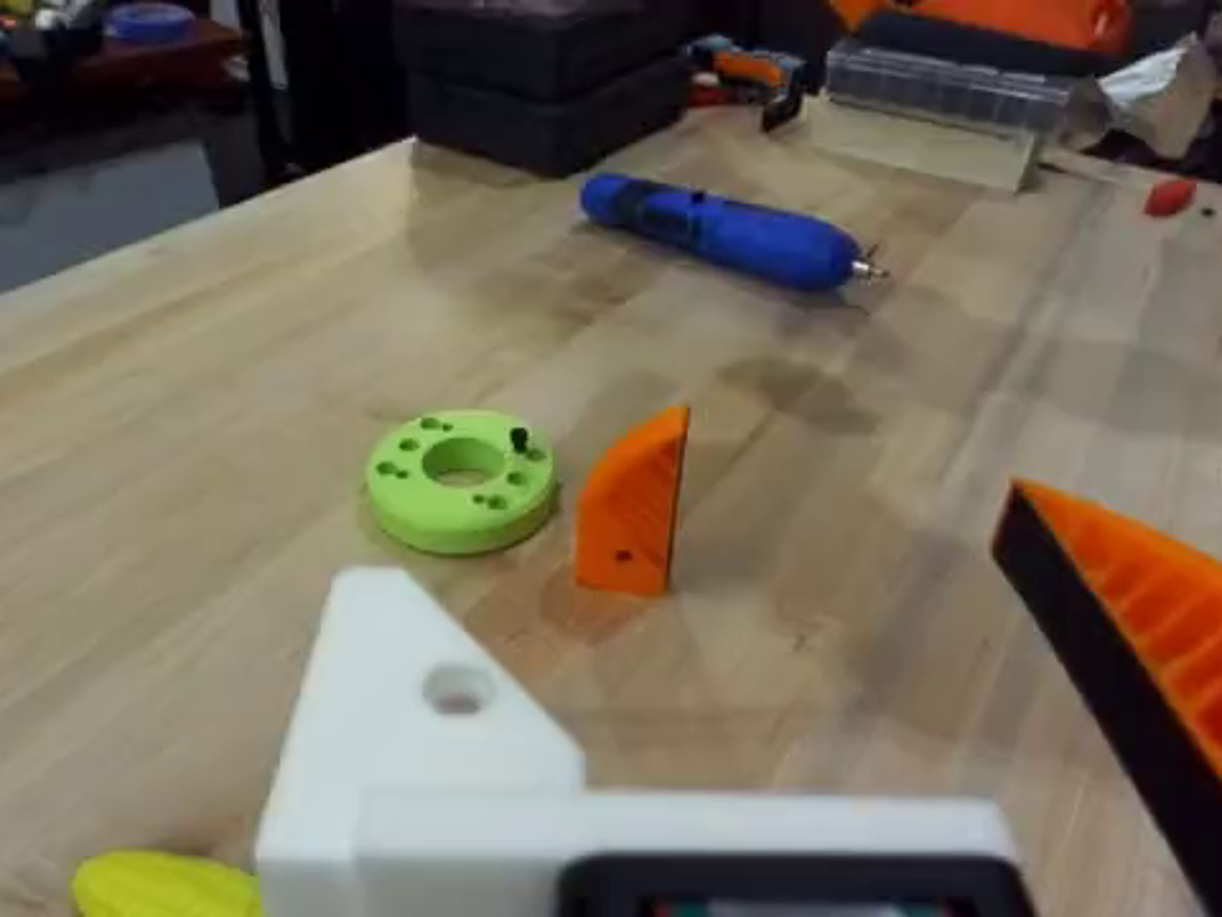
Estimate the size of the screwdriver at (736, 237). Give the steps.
Actual size ≈ 21.6 cm
Opposite edges: (579, 201), (874, 269)
Size in the image = √((874 − 579)² + (269 − 201)²) = 303 px
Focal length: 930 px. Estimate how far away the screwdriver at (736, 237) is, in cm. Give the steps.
Depth = focal length × actual size ÷ size in the image = 930 × 21.6 ÷ 303 = 66.3 cm
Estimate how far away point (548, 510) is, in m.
0.430
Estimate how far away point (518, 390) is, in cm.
52.2
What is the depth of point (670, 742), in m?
0.342
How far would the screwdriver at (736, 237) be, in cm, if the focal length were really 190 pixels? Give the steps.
Depth = focal length × actual size ÷ size in the image = 190 × 21.6 ÷ 303 = 13.5 cm
